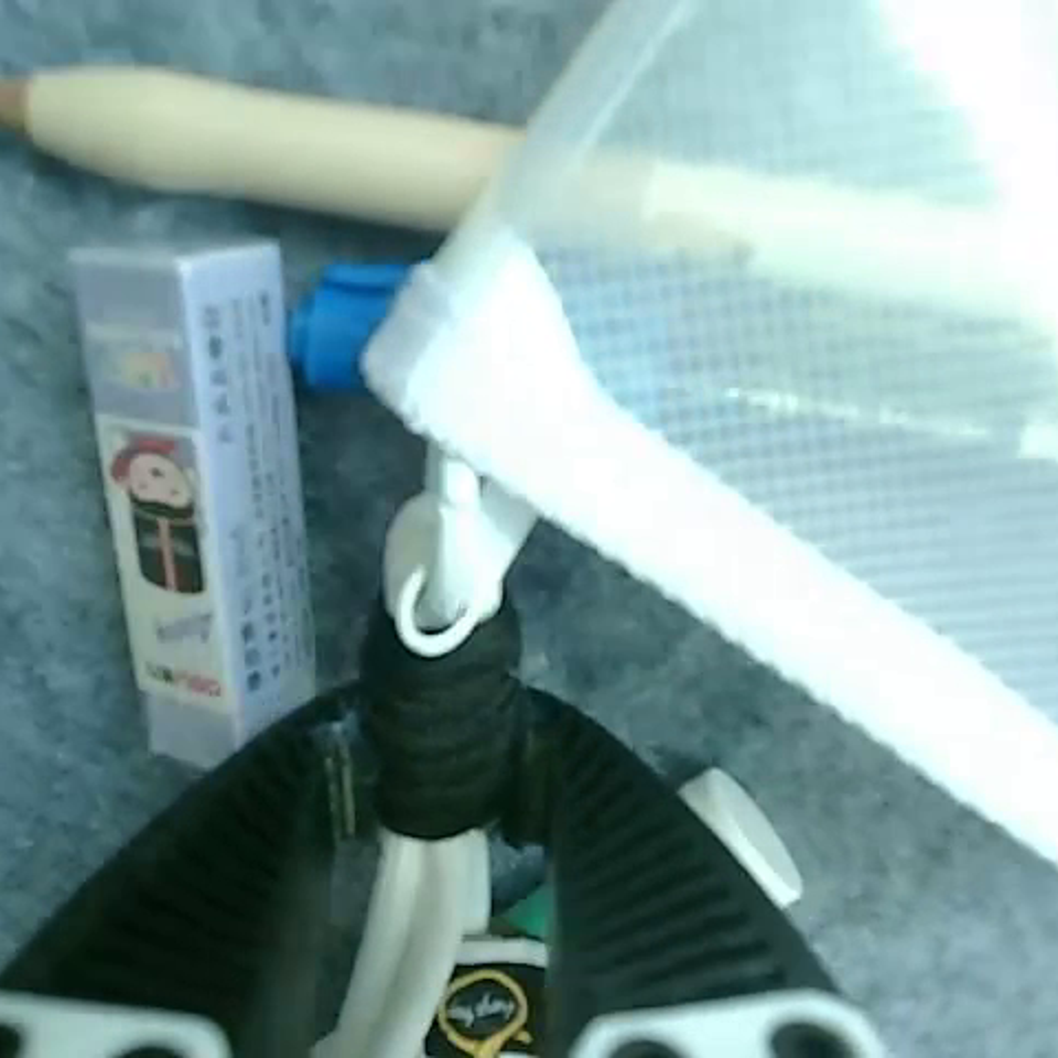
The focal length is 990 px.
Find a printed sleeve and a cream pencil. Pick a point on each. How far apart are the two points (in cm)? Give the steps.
Printed sleeve: at (195, 499), depth ≈ 10.7 cm
Cream pencil: at (258, 144), depth ≈ 9.9 cm
Gap across the image ≈ 3.6 cm
Depth gap = 10.7 - 9.9 = 0.8 cm
Straight-line distance = √(gap across the image² + depth gap²) = √(3.6² + 0.8²) = 3.7 cm
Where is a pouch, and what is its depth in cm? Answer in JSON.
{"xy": [856, 351], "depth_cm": 10.9}
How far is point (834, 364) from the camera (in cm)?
10.9
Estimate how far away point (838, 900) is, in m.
0.147
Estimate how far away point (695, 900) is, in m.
0.089
